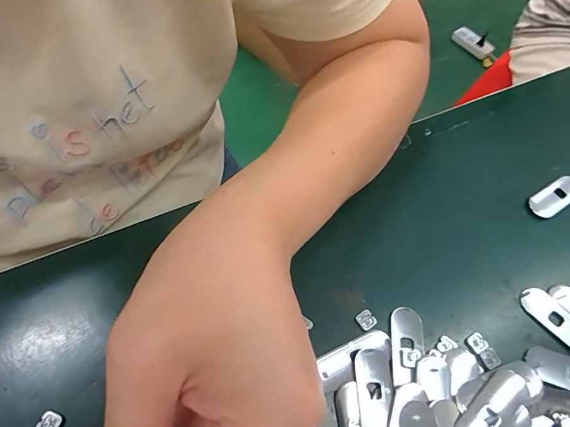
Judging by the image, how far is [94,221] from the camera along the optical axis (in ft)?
0.900

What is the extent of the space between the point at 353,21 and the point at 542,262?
20.1 centimetres

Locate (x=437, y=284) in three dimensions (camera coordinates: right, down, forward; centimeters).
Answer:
(10.0, 4.7, 23.5)

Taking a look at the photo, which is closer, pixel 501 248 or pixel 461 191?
pixel 501 248

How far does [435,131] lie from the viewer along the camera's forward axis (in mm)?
291

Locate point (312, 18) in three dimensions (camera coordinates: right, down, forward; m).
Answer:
(0.017, -0.117, 0.215)

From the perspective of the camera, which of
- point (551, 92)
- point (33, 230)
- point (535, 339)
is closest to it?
point (535, 339)

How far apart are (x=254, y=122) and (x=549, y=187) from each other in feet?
1.549

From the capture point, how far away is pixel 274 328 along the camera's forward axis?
10.5cm

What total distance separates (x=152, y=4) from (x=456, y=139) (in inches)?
9.33

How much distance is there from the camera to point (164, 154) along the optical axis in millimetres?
294

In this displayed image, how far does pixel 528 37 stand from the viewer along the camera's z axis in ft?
2.281

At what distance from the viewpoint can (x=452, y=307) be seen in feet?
0.739

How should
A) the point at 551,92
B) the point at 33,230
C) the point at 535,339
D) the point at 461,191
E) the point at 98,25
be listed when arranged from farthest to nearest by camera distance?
the point at 551,92, the point at 461,191, the point at 33,230, the point at 535,339, the point at 98,25

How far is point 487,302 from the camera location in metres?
0.227

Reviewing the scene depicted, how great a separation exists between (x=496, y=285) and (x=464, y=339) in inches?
1.80

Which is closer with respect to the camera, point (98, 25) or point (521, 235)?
point (98, 25)

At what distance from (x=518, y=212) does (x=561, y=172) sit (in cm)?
5.3

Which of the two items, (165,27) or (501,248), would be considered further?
(501,248)

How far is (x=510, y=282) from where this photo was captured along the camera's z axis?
0.763 ft

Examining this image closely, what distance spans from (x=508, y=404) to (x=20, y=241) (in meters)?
0.309

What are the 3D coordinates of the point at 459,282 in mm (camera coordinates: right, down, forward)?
(114, 45, 236)

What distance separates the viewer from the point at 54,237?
0.844ft
